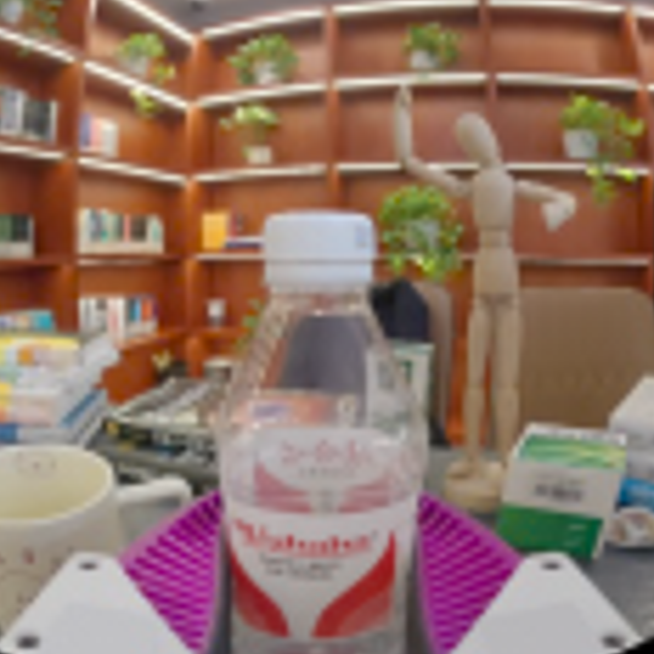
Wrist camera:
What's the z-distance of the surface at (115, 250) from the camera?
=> About 206.8 cm
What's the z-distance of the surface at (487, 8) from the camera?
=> About 192.1 cm
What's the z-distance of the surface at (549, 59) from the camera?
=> About 198.0 cm
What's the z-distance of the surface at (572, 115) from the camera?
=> About 181.8 cm
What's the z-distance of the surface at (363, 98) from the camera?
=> About 224.5 cm
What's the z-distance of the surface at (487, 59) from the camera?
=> About 194.9 cm
